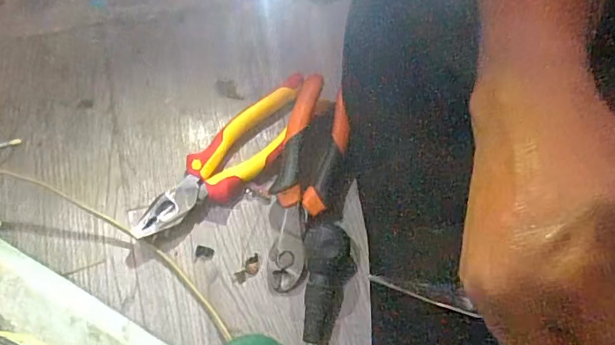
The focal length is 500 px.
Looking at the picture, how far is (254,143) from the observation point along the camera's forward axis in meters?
0.45

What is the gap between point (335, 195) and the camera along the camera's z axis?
0.43 meters

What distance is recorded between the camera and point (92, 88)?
1.535 ft

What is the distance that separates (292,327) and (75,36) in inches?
13.33

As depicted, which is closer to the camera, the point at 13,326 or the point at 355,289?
the point at 13,326

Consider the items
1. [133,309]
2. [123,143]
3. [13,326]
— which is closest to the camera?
[13,326]

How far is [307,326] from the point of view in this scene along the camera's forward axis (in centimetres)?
41.4

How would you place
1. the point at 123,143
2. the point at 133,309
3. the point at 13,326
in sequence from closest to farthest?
the point at 13,326 → the point at 133,309 → the point at 123,143

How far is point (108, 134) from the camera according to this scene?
0.46 metres

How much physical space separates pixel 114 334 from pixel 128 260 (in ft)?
0.32

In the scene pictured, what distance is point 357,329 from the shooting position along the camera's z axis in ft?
1.36

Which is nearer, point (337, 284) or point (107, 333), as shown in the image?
point (107, 333)

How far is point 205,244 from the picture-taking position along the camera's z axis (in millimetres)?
422

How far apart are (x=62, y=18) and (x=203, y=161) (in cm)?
20.5

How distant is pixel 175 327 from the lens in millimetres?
409

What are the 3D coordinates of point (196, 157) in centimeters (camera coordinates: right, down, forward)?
(-9.4, -1.3, 42.0)

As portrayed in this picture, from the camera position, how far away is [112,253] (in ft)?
1.36

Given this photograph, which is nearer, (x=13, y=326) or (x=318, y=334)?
(x=13, y=326)

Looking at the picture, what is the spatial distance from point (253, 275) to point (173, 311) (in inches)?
2.84

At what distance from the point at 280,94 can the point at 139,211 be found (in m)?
0.16

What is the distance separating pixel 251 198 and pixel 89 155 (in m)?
0.15

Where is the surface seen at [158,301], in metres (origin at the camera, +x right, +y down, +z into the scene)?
(-0.124, 0.108, 0.413)

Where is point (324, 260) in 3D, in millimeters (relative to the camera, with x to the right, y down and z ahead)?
(15, 75, 422)
